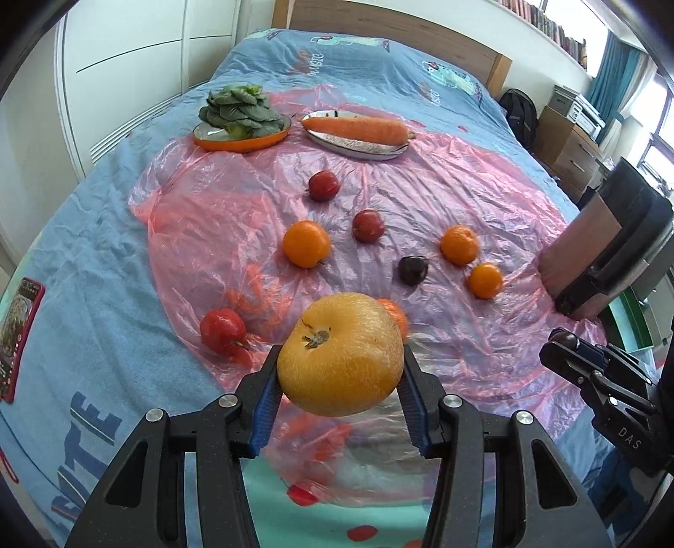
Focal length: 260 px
Input: In 'the small red fruit located at (368, 223) is ___ the camera than the yellow fruit located at (340, 360)', which phrase, farther from or closer to, would make the sentence right?
Output: farther from
Input: Would the small red fruit located at (368, 223) need a longer hook than the yellow fruit located at (340, 360) to pull it in to the camera?
Output: yes
